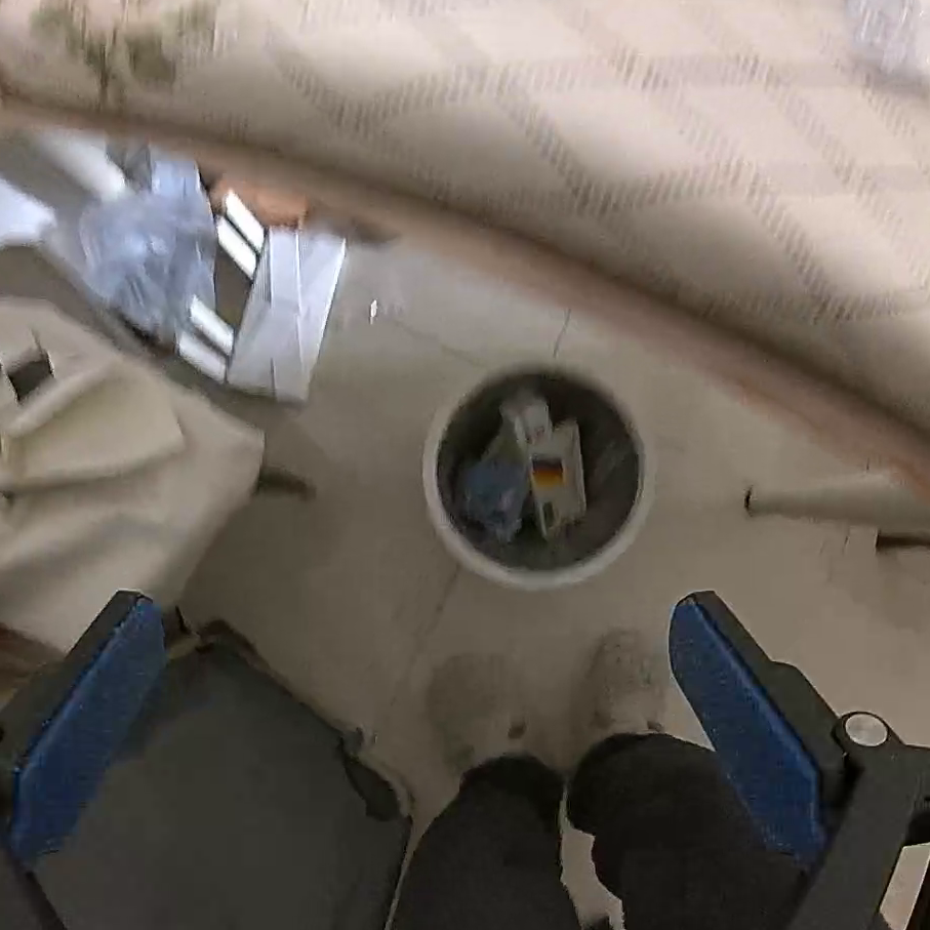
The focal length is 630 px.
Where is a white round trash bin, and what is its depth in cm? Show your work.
Location: (437, 508)
Endpoints: (457, 558), (617, 398)
Size in the image = sqrt((617 - 457)^2 + (558 - 398)^2) = 226 px
Physical size: about 25.4 cm
Distance = focal length * physical size / size in the image = 630 * 25.4 / 226 = 70.8 cm
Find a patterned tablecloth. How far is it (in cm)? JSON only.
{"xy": [510, 25], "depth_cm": 20.6}
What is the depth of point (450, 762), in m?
0.814
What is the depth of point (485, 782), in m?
0.682
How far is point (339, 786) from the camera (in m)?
0.735
